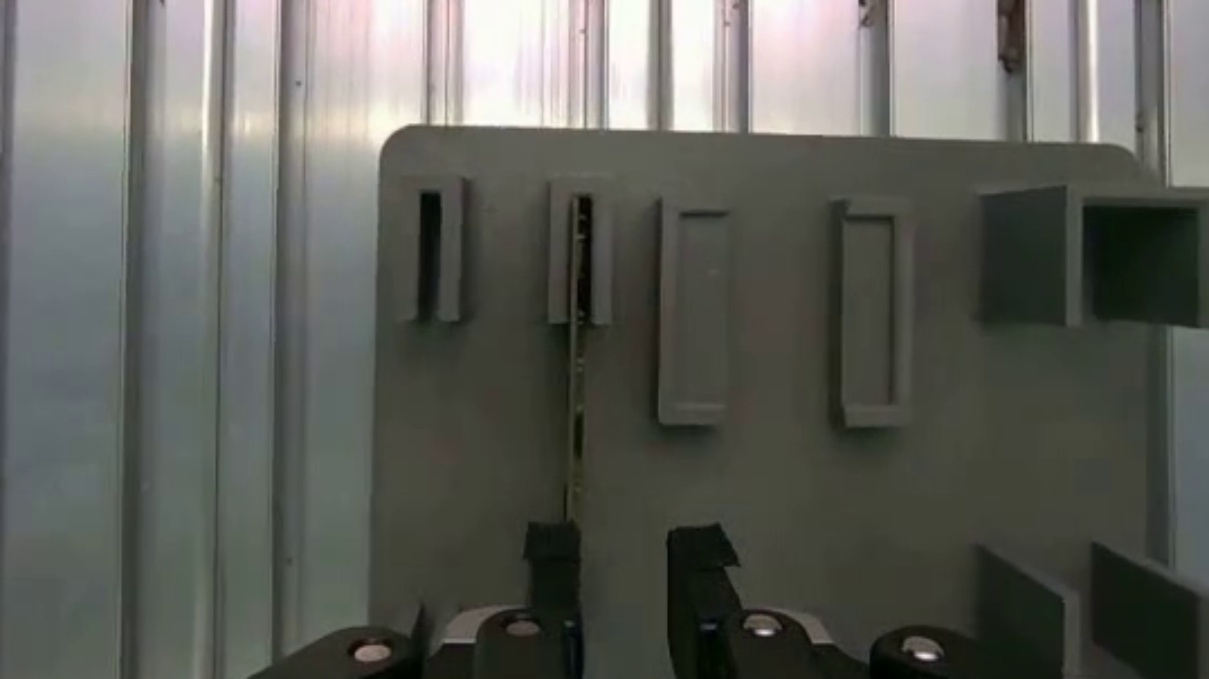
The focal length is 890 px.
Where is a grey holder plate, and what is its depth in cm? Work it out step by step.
Pixel: (803, 381)
Endpoints: (376, 431), (1149, 452)
Apparent size = √((1149 − 376)² + (452 − 431)²) = 773 px
True size ≈ 20.8 cm
Depth = focal length × true size / apparent size = 890 × 20.8 / 773 = 23.9 cm
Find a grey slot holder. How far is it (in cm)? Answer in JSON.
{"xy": [1077, 252], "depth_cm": 20.1}
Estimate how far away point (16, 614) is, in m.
0.233
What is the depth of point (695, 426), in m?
0.233
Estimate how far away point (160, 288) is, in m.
0.239
